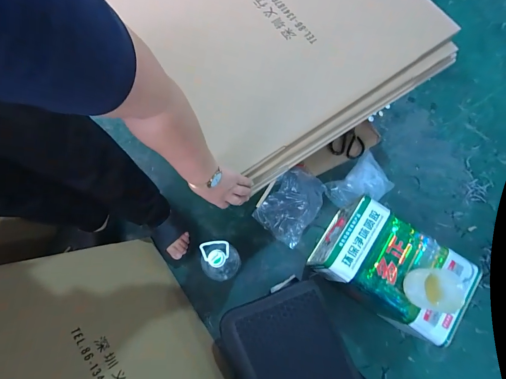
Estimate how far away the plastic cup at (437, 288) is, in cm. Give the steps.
Edge pixels: (403, 291), (463, 291)
True span ≈ 13.9 cm
Apparent span = 463 - 403 = 60 px
Focal length ≈ 280 px
Distance = focal length × true span / apparent span = 280 × 13.9 / 60 = 64.9 cm
